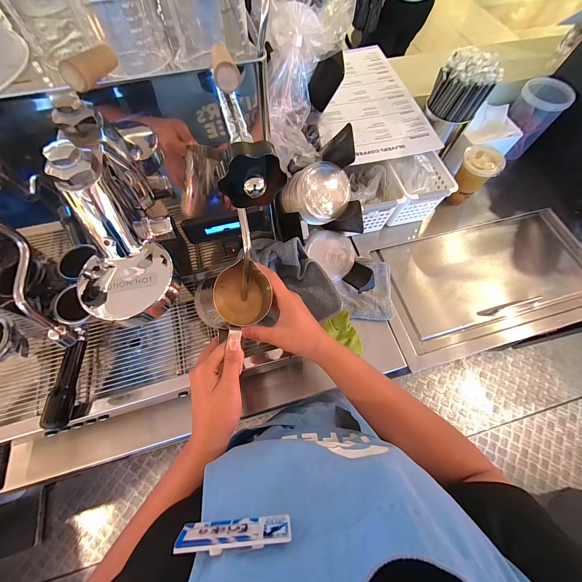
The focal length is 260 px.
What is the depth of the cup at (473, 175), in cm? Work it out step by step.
Endpoints: (447, 201), (504, 156)
Real size: about 18.9 cm
Apparent size = sqrt((504 - 447)^2 + (201 - 156)^2) = 73 px
Distance = focal length * real size / apparent size = 260 * 18.9 / 73 = 67.3 cm
